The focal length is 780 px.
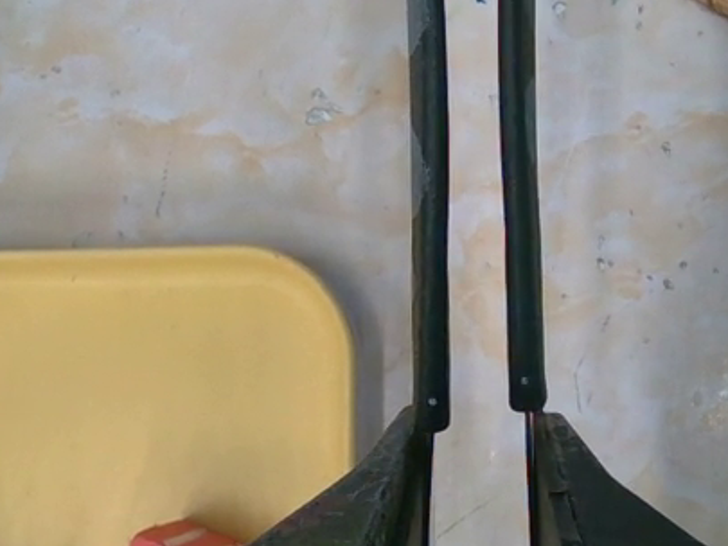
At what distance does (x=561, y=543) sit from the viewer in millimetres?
84

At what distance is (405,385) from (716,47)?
0.472ft

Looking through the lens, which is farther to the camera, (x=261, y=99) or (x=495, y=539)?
(x=261, y=99)

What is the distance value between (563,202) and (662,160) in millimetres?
33

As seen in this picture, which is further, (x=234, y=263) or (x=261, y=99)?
(x=261, y=99)

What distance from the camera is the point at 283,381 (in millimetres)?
238

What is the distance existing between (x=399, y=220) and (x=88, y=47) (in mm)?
119

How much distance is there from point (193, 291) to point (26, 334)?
53 millimetres

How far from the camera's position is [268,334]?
0.790 ft

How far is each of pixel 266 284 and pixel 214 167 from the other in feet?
0.152

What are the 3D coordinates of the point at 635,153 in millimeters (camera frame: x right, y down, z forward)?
(84, -37, 233)

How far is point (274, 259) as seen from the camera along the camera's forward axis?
0.231m

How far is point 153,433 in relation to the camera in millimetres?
244

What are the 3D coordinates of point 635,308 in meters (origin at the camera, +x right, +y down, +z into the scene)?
(0.082, 0.010, 0.226)

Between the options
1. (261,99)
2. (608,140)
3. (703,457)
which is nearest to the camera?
(703,457)

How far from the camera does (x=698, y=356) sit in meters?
0.220

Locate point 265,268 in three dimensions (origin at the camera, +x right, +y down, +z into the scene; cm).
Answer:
(-2.8, -0.1, 23.8)

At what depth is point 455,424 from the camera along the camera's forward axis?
0.233 meters

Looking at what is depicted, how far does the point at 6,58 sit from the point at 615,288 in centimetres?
21.4

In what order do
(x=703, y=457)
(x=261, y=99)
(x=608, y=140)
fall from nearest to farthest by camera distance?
(x=703, y=457) < (x=608, y=140) < (x=261, y=99)

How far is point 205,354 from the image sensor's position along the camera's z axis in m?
0.244

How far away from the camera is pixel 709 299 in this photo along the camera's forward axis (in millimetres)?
222
